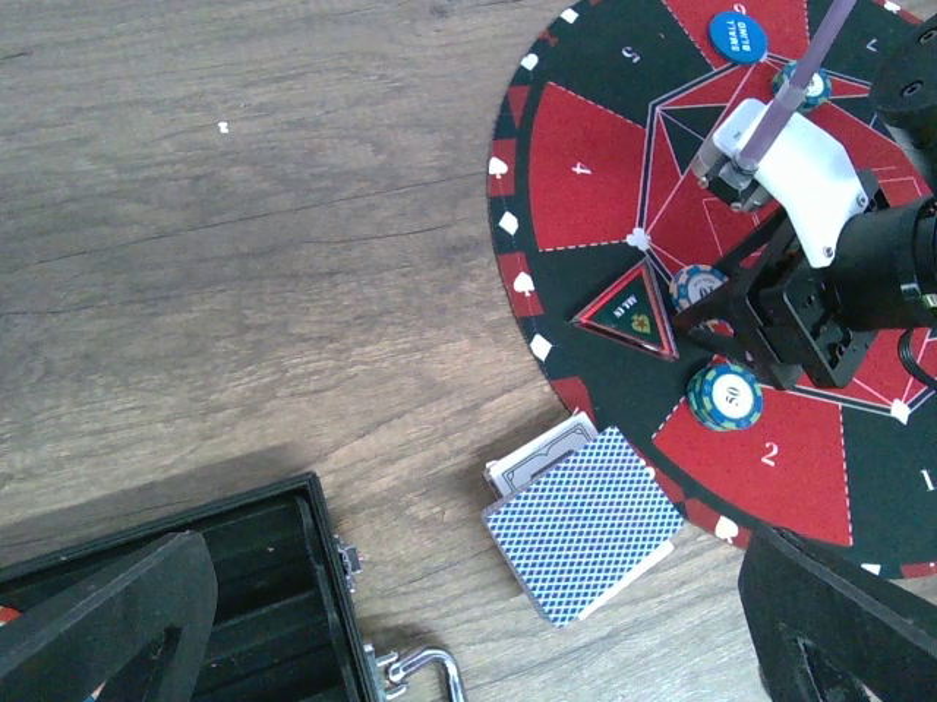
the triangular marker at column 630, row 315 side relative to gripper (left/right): Right
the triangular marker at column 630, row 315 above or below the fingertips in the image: Above
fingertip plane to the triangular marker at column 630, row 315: 26.6cm
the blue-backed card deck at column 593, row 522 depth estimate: 28.7cm
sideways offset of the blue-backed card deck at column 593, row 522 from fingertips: 5.9cm to the right
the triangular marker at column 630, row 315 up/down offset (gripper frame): 5.7cm down
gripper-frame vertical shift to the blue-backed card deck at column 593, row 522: 12.5cm down
